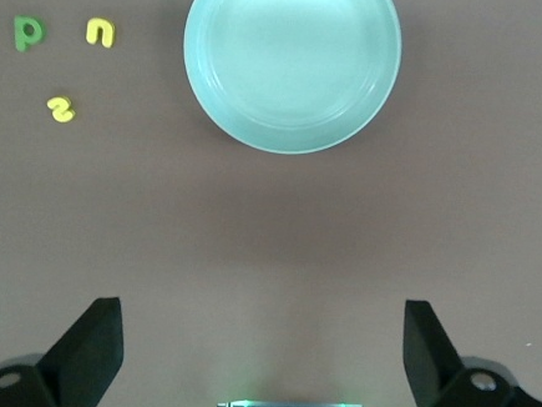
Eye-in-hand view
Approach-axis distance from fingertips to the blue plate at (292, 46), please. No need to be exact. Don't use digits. Twelve inches
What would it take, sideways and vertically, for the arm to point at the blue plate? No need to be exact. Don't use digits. Right zero inches, then up four inches
